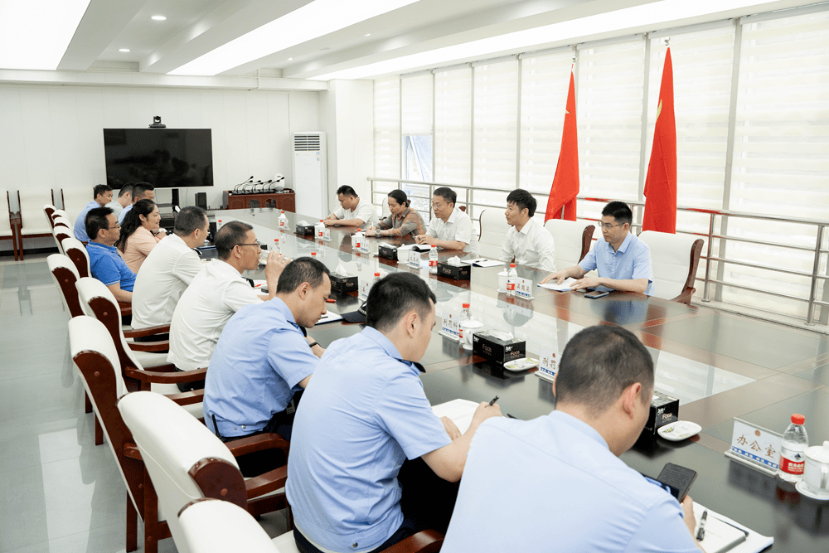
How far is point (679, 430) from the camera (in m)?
1.842
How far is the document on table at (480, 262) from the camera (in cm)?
459.4
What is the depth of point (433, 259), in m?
4.371
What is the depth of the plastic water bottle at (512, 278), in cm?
359.7
